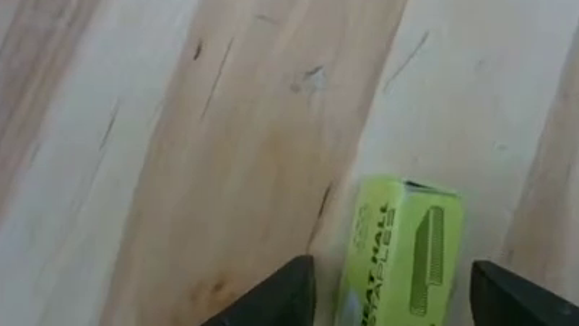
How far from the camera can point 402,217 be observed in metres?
0.081

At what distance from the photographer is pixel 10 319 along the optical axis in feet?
0.307

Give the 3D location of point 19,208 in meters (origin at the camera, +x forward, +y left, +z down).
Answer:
(0.093, 0.050, 0.009)

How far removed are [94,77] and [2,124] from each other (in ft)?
0.060

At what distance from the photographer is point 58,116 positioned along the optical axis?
9.3cm

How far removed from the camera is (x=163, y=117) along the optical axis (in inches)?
3.69

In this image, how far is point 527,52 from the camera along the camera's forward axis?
3.81 inches

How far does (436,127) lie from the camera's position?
9.6cm

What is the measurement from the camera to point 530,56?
0.097 m

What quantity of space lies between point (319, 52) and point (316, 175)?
0.024m

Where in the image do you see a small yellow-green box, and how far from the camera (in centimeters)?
[399,316], 8.1 centimeters

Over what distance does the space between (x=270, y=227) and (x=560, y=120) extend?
0.068 metres

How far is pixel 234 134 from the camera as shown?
95mm

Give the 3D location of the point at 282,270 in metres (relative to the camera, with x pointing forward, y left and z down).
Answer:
(0.097, 0.001, 0.022)

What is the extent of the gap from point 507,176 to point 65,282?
0.093m
